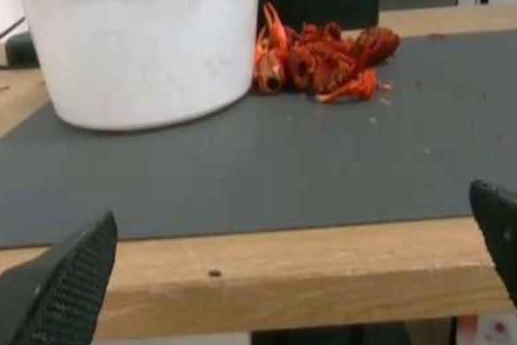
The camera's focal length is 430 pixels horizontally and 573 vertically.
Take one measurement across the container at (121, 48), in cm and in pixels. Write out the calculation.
Actual size ≈ 17.6 cm
Edge pixels: (38, 55), (254, 37)
Size in the image = √((254 − 38)² + (55 − 37)²) = 217 px
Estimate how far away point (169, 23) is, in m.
0.304
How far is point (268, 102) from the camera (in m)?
0.375
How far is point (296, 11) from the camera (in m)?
0.627
